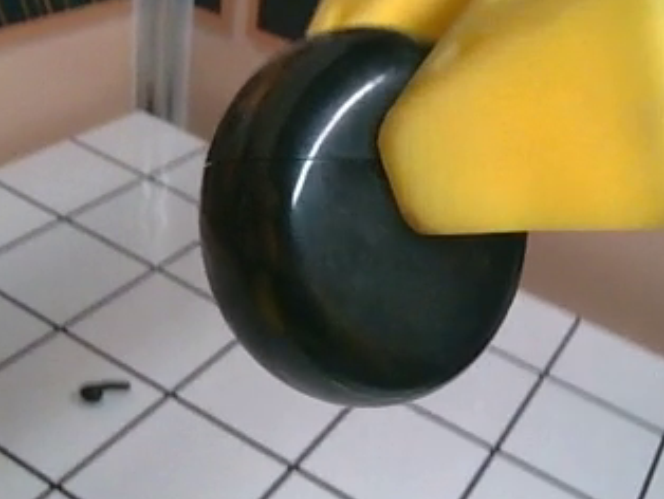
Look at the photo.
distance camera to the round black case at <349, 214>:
4 in
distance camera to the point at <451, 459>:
22 in
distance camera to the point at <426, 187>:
4 in
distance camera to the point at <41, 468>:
20 in
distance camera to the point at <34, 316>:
24 in
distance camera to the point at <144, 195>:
30 in
